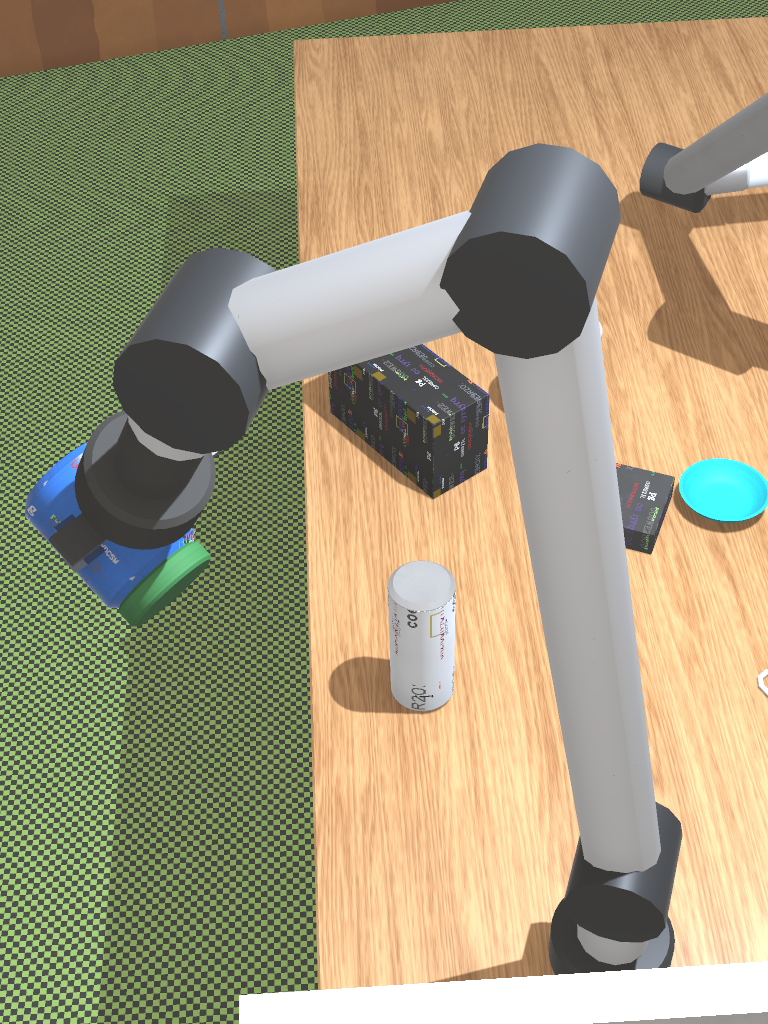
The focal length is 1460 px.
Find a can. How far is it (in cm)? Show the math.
Position in the image: (422, 634)
Edge pixels: (389, 636), (454, 636)
Size in pixels = 454 - 389 = 65 px
Real size ≈ 5.2 cm
Depth = focal length · real size / size in pixels = 1460 · 5.2 / 65 = 116.8 cm
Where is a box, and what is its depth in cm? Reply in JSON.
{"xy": [416, 416], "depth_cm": 134.3}
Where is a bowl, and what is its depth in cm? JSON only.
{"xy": [724, 490], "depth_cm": 138.6}
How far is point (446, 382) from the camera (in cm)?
136.6
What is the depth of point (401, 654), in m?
1.17
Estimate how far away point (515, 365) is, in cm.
67.2
